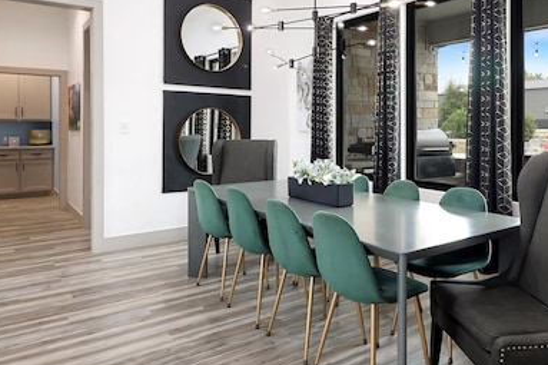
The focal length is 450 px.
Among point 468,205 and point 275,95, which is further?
point 275,95

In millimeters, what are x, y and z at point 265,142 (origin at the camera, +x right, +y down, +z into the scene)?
(-83, -419, 4518)

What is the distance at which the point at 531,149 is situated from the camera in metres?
3.25

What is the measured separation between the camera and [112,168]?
460 cm

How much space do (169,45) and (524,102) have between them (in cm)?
352

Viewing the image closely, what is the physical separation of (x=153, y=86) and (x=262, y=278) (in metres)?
2.72

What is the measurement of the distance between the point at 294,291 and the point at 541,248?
192 centimetres

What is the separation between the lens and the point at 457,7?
12.3 feet

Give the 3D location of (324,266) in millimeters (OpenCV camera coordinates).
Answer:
(244, 398, 2189)

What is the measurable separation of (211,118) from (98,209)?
1.58 metres

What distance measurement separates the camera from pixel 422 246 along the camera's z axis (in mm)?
1869

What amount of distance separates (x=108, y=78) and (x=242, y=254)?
2435 millimetres

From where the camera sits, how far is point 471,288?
2.10m

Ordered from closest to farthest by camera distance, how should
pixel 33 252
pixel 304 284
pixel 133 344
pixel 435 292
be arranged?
1. pixel 435 292
2. pixel 133 344
3. pixel 304 284
4. pixel 33 252

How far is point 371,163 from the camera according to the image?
4876mm

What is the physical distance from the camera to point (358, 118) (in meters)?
5.05

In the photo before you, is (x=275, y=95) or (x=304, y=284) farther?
(x=275, y=95)

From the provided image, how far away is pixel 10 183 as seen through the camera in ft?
25.8

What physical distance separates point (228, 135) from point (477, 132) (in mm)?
2933

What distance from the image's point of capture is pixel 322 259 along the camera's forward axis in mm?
2184

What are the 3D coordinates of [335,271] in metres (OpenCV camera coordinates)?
(0.29, 0.40, 2.12)

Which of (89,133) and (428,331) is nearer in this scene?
(428,331)

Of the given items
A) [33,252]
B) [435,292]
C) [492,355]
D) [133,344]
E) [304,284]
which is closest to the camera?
[492,355]
